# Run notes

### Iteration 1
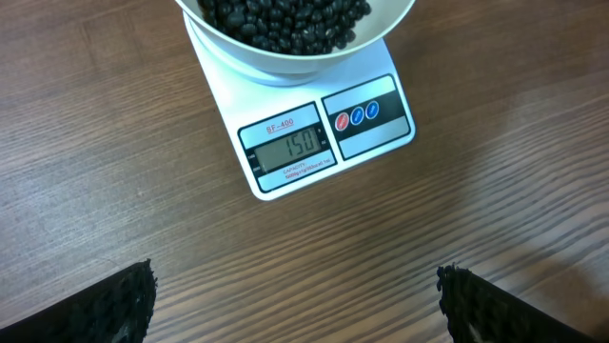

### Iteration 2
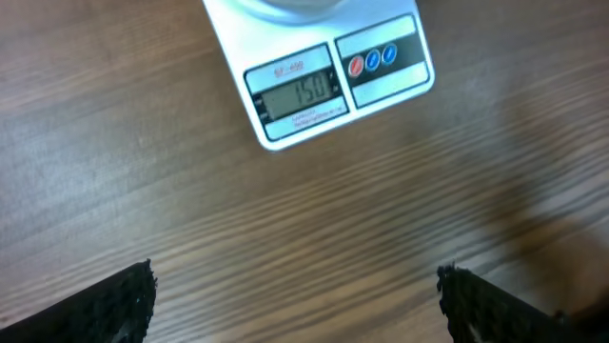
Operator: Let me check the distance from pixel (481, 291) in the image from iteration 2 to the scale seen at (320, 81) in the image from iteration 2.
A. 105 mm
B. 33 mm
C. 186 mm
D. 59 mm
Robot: C
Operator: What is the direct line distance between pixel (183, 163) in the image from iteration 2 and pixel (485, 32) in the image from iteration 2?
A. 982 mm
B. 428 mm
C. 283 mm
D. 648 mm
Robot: C
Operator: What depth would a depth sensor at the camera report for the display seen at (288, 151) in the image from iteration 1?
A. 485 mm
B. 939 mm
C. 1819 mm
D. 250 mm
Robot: D
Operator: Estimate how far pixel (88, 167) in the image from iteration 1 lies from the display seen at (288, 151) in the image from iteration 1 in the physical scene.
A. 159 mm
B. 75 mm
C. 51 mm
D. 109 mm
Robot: A
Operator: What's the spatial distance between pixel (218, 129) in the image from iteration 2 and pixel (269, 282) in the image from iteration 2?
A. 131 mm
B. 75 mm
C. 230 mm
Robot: A
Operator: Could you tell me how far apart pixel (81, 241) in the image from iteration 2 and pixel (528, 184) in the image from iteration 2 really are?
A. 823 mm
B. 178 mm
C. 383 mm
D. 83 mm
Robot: C
